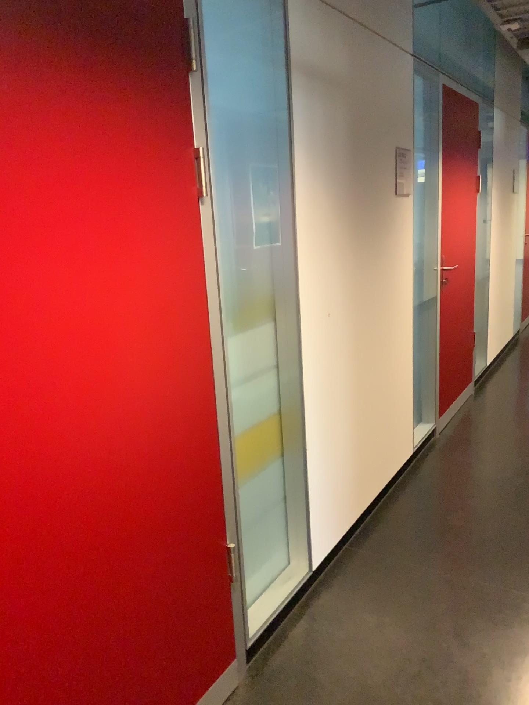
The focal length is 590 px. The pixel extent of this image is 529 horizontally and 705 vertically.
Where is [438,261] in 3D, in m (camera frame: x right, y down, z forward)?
(1.03, -0.49, 3.44)

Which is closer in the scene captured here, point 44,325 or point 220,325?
point 44,325

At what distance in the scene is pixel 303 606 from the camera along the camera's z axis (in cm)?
221

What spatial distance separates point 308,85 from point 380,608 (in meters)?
1.88

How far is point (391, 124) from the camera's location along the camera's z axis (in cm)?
269

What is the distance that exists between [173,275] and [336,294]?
95 centimetres

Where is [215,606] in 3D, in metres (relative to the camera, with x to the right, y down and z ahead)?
(-0.14, 0.78, 1.74)

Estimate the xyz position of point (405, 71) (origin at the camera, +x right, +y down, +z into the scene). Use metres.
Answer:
(0.68, -1.30, 2.80)

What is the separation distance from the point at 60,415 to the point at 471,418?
3.38 m

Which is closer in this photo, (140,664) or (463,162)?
(140,664)

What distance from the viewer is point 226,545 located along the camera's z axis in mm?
1765

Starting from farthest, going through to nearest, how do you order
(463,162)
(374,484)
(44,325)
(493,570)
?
(463,162) → (374,484) → (493,570) → (44,325)

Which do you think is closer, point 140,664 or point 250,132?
point 140,664

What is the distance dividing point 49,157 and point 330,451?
5.20 ft

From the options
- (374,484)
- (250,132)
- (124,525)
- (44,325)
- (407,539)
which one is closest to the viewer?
(44,325)

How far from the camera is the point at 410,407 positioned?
3232 millimetres

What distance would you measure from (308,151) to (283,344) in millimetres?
681

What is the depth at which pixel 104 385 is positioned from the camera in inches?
51.5

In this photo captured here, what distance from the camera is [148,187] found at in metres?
1.38

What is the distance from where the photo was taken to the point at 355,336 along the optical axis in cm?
250

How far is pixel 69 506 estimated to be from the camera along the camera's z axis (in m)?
1.24

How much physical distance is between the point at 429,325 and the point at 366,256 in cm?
102

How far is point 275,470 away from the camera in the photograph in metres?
2.18
